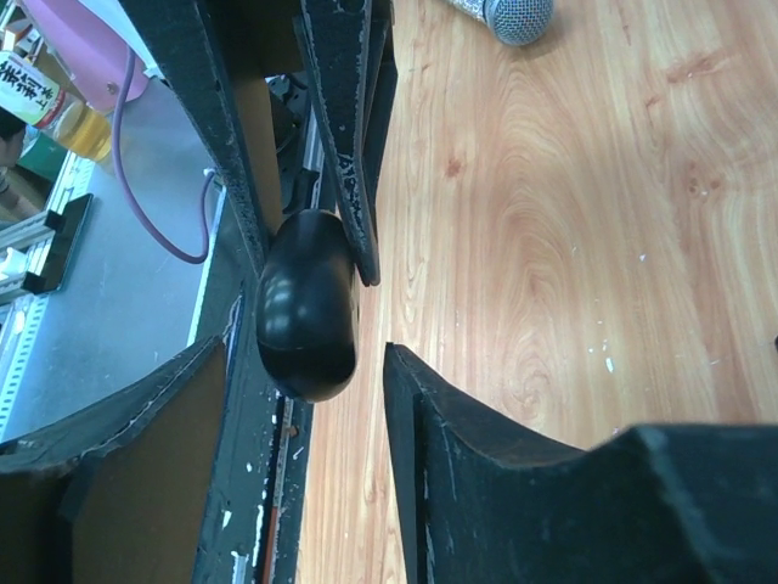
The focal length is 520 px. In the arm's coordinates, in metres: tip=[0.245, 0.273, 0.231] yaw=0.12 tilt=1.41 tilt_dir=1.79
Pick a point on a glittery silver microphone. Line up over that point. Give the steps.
Glittery silver microphone: pixel (526, 27)
Where the gripper would land: (510, 470)
Gap right in the image ≈ 0.077 m
Gap up in the image ≈ 0.322 m
Image right, in the arm's axes = (cos(yaw), sin(yaw)) = (cos(0.12), sin(0.12)) = (0.993, 0.120)
Image up, in the arm's axes = (-sin(yaw), cos(yaw)) = (-0.120, 0.993)
Move = gap right * image right + gap up * image up = 0.077 * (0.993, 0.120) + 0.322 * (-0.120, 0.993) = (0.038, 0.329) m
Target = tip + move = (0.245, 0.273) + (0.038, 0.329) = (0.283, 0.602) m
Distance to move = sqrt(0.038^2 + 0.329^2) = 0.331 m
Already lined up (within 0.02 m)? 0.331 >= 0.02, so no
